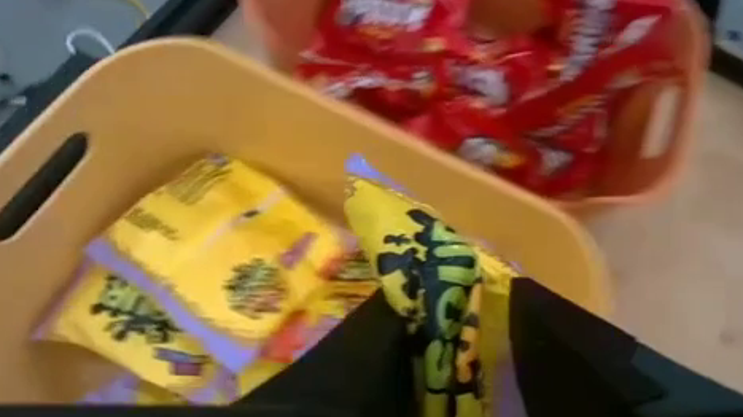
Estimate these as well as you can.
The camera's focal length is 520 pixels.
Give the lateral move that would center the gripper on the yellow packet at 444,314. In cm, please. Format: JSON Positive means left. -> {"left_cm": 0.7}
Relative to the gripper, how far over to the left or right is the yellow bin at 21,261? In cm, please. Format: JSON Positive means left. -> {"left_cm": 15.1}
